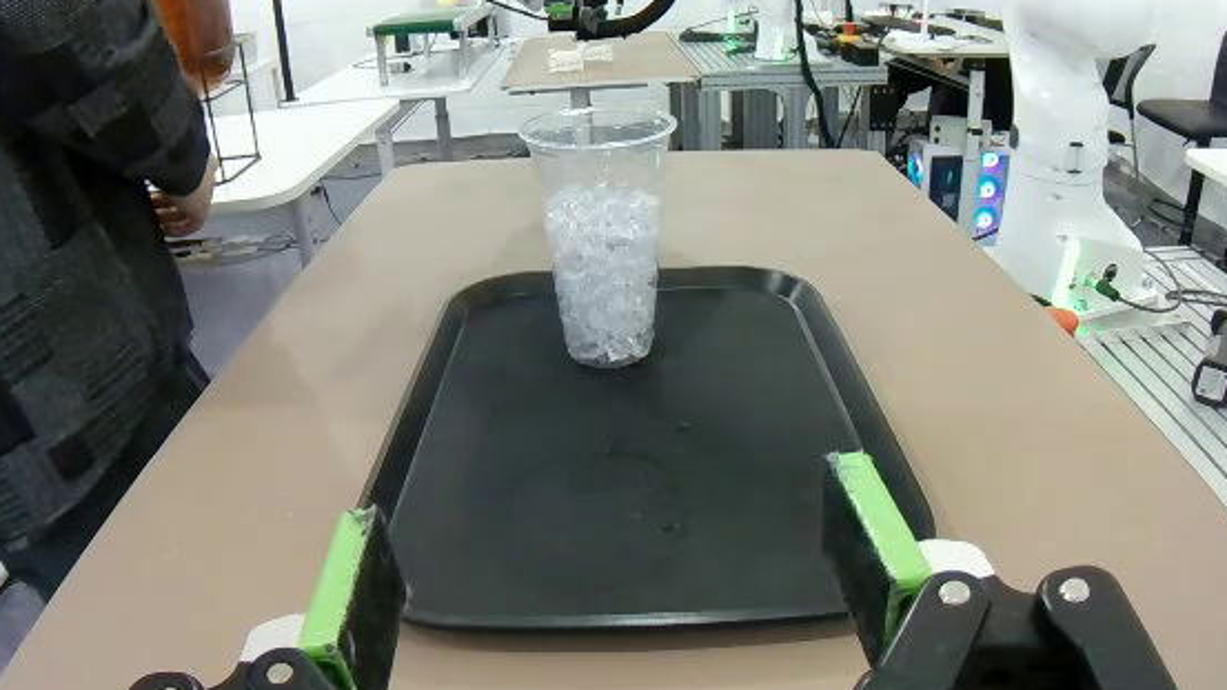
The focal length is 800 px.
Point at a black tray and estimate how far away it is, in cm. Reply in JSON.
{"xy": [555, 493], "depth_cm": 38.8}
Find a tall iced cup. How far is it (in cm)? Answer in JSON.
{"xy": [600, 156], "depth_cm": 42.4}
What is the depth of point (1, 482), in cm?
43.0
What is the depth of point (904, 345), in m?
0.500
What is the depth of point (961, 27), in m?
2.443
